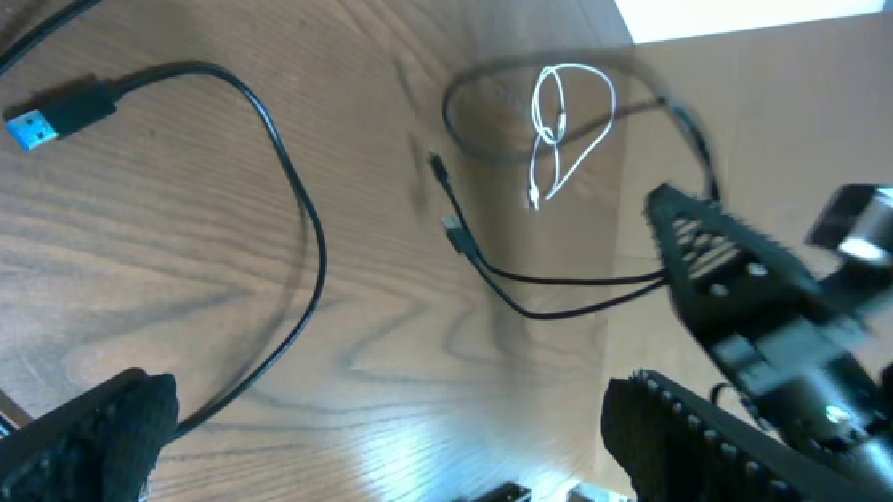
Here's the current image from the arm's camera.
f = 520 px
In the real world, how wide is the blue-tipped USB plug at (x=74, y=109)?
about 1.5 cm
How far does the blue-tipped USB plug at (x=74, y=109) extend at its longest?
about 4.2 cm
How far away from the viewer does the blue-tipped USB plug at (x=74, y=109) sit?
about 21.2 cm
